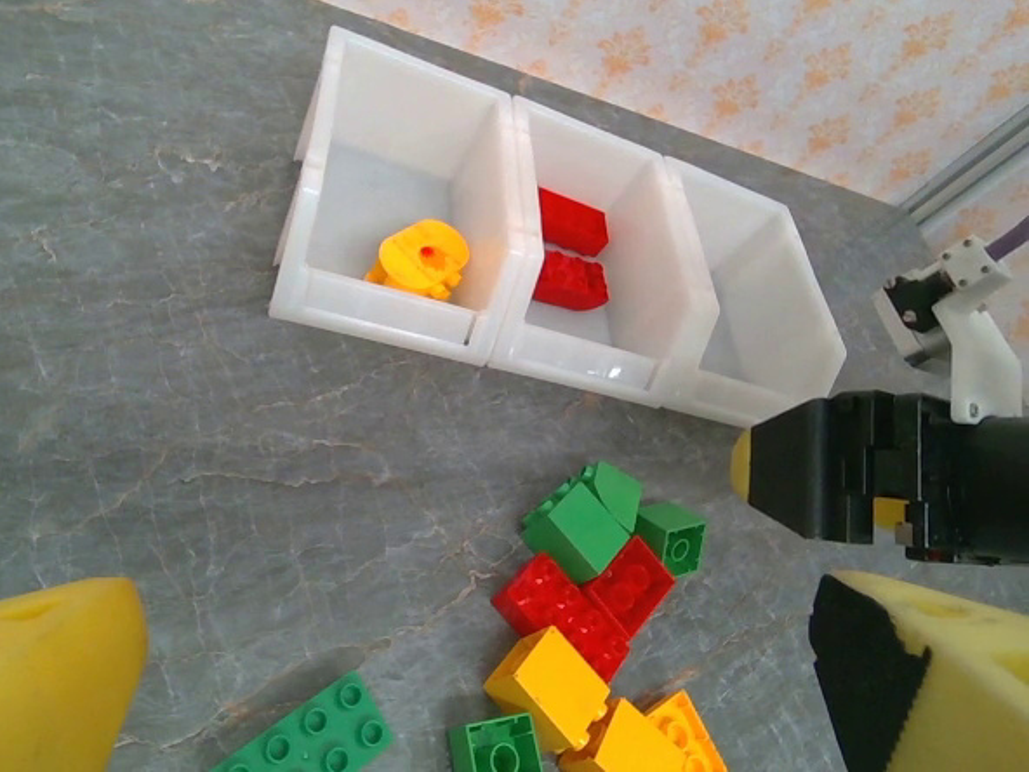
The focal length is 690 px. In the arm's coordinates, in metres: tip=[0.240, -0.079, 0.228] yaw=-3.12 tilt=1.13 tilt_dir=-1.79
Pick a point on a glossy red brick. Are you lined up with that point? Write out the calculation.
Glossy red brick: pixel (539, 598)
Spot straight below the gripper: (217, 757)
Error right in the image ≈ 0.134 m
Error up in the image ≈ 0.071 m
Image right, in the arm's axes = (cos(yaw), sin(yaw)) = (cos(-3.12), sin(-3.12)) = (-1.000, -0.022)
Image up, in the arm's axes = (-sin(yaw), cos(yaw)) = (0.022, -1.000)
Move = error right * image right + error up * image up = 0.134 * (-1.000, -0.022) + 0.071 * (0.022, -1.000) = (-0.132, -0.074) m
Target = tip + move = (0.240, -0.079) + (-0.132, -0.074) = (0.108, -0.153) m
Length of the move = sqrt((-0.132)^2 + (-0.074)^2) = 0.151 m
Lined up (within 0.02 m)? 0.151 >= 0.02, so no
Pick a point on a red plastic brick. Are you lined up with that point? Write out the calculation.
Red plastic brick: pixel (630, 590)
Spot straight below the gripper: (217, 757)
Error right in the image ≈ 0.186 m
Error up in the image ≈ 0.081 m
Image right, in the arm's axes = (cos(yaw), sin(yaw)) = (cos(-3.12), sin(-3.12)) = (-1.000, -0.022)
Image up, in the arm's axes = (-sin(yaw), cos(yaw)) = (0.022, -1.000)
Move = error right * image right + error up * image up = 0.186 * (-1.000, -0.022) + 0.081 * (0.022, -1.000) = (-0.184, -0.085) m
Target = tip + move = (0.240, -0.079) + (-0.184, -0.085) = (0.056, -0.164) m
Length of the move = sqrt((-0.184)^2 + (-0.085)^2) = 0.203 m
Lined up (within 0.02 m)? 0.203 >= 0.02, so no
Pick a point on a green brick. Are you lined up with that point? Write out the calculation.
Green brick: pixel (671, 529)
Spot straight below the gripper: (217, 757)
Error right in the image ≈ 0.207 m
Error up in the image ≈ 0.113 m
Image right, in the arm's axes = (cos(yaw), sin(yaw)) = (cos(-3.12), sin(-3.12)) = (-1.000, -0.022)
Image up, in the arm's axes = (-sin(yaw), cos(yaw)) = (0.022, -1.000)
Move = error right * image right + error up * image up = 0.207 * (-1.000, -0.022) + 0.113 * (0.022, -1.000) = (-0.205, -0.118) m
Target = tip + move = (0.240, -0.079) + (-0.205, -0.118) = (0.035, -0.197) m
Length of the move = sqrt((-0.205)^2 + (-0.118)^2) = 0.237 m
Lined up (within 0.02 m)? 0.237 >= 0.02, so no
